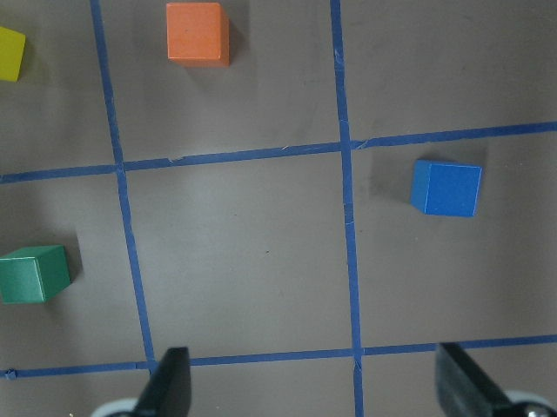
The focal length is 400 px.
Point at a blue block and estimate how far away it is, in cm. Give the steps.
Location: (446, 187)
Endpoints: (412, 185), (478, 192)
Span in pixels = sqrt((478 - 412)**2 + (192 - 185)**2) = 66 px
Actual span ~ 6.3 cm
Depth = focal length * actual span / span in pixels = 400 * 6.3 / 66 = 38.2 cm
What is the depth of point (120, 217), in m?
0.452
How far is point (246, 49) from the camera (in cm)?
41.1
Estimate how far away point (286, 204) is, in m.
0.441
